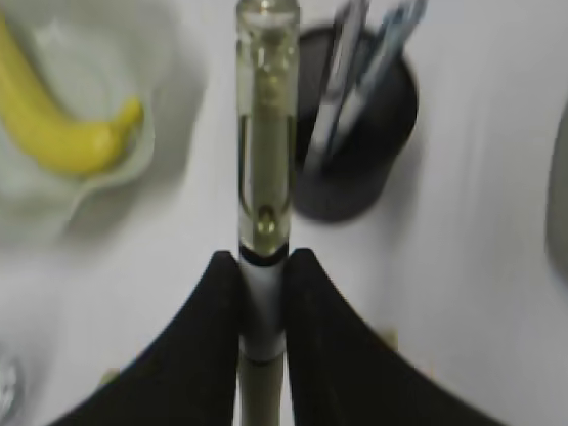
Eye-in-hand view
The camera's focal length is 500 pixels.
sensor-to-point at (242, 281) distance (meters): 0.11
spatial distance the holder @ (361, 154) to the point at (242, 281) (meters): 0.19
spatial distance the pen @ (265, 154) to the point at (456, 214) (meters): 0.28
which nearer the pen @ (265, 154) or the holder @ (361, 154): pen
